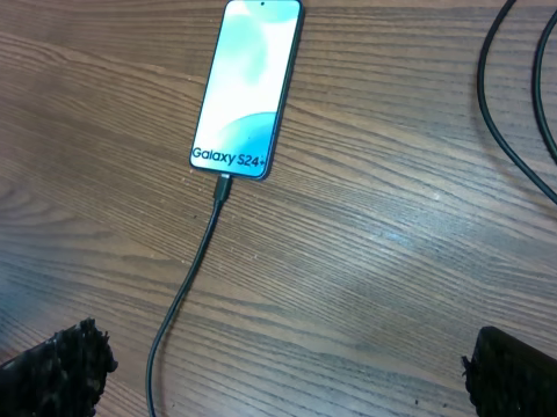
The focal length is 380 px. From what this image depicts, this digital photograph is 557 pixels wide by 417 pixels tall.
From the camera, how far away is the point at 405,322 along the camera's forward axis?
10.50 inches

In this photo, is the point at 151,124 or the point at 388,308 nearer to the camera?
the point at 388,308

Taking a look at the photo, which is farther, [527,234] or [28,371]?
[527,234]

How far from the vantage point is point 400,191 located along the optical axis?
0.911ft

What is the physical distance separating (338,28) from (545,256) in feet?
0.762

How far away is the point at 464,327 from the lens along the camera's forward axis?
0.254 m

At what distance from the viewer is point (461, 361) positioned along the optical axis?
0.252 m

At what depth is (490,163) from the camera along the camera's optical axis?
259 mm

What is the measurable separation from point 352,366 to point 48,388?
239 mm

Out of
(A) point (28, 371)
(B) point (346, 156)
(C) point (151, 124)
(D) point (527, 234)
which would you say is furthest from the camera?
(C) point (151, 124)

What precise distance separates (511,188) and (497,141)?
36 mm

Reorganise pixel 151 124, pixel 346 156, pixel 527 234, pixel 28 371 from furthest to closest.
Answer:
pixel 151 124 → pixel 346 156 → pixel 527 234 → pixel 28 371

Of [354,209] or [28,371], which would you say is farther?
[354,209]

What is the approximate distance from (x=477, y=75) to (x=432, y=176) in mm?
77

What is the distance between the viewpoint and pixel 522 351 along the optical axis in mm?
75

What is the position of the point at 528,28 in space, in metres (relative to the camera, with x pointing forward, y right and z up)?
(0.260, 0.179, 0.129)

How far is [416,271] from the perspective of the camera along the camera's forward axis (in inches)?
10.55

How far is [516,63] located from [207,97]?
0.806 feet

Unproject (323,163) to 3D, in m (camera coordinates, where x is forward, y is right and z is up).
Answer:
(0.300, 0.036, 0.036)

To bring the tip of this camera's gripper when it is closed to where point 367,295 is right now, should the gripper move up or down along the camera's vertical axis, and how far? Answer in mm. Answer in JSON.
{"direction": "down", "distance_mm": 31}

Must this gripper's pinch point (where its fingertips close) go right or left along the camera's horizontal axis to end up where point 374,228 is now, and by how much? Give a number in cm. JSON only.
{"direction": "right", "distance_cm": 6.9}

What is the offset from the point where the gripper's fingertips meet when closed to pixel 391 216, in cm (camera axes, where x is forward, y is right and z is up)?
(18.3, 8.1, 2.9)

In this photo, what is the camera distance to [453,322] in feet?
0.840

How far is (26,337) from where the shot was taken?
38.4 cm

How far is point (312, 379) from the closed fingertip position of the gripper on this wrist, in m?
0.213

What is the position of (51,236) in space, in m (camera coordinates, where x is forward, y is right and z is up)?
(0.388, -0.230, -0.029)

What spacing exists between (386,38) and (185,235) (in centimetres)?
23.5
